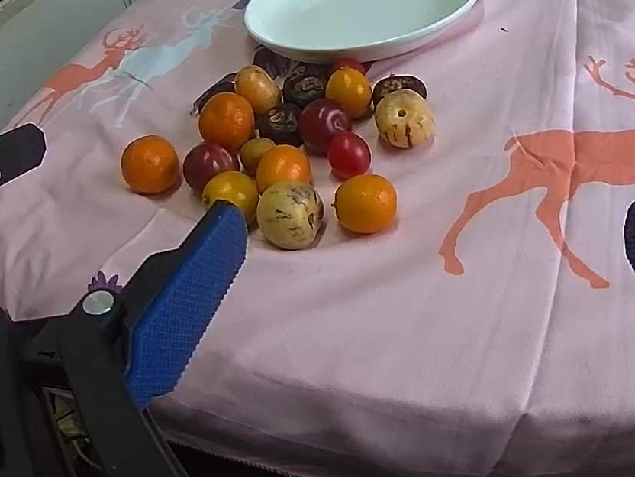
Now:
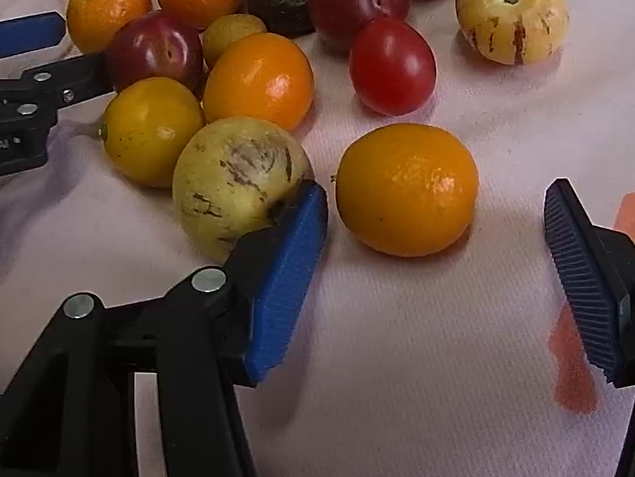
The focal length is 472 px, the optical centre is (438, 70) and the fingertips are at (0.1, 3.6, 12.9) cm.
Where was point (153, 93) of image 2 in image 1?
[230, 178]
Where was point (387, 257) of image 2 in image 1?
[360, 235]
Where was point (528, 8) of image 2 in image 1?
[411, 118]
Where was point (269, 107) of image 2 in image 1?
[293, 179]
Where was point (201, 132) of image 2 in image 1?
[268, 189]
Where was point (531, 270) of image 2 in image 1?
[427, 229]
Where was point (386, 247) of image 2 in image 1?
[361, 228]
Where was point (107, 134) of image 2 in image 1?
[207, 202]
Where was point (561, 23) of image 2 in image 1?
[429, 123]
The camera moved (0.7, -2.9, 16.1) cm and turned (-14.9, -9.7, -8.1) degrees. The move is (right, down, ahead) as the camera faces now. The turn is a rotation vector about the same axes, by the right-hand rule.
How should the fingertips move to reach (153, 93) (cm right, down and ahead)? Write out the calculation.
In image 1: (230, 178)
Lens distortion: large, but it has little effect on this depth
Corrected for the turn = (230, 178) rotated by (14.9, 9.7, 8.1) degrees = (319, 28)
Disparity in x = 319 - 153 = 166 px
Pixels from centre = 319 - 438 = -119 px
Depth = (focal length * move right - pixels from centre * move ahead) / disparity = (472 * 0.7 - (-119) * 16.1) / 166 = (330.4 - (-1915.9)) / 166 = 2246.3 / 166 = 13.5 cm
Right of the camera ≈ -9.4 cm
Down from the camera ≈ 0.8 cm
Offset = (right, down, depth) - fingertips = (-9.4, 0.8, 13.5) - (0.1, 3.6, 12.9) = (-9.5, -2.8, 0.6) cm
Between the fingers? no
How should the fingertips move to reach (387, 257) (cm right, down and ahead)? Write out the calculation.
In image 1: (360, 235)
Lens distortion: small
Corrected for the turn = (360, 235) rotated by (14.9, 9.7, 8.1) degrees = (430, 99)
Disparity in y = 99 - 257 = -158 px
Pixels from centre = 99 - 70 = 29 px
Depth = (focal length * move down - pixels from centre * move ahead) / disparity = (472 * (-2.9) - 29 * 16.1) / (-158) = (-1368.8 - 466.9) / (-158) = -1835.7 / (-158) = 11.6 cm
Right of the camera ≈ -1.3 cm
Down from the camera ≈ 4.9 cm
Offset = (right, down, depth) - fingertips = (-1.3, 4.9, 11.6) - (0.1, 3.6, 12.9) = (-1.4, 1.3, -1.3) cm
Between the fingers? yes
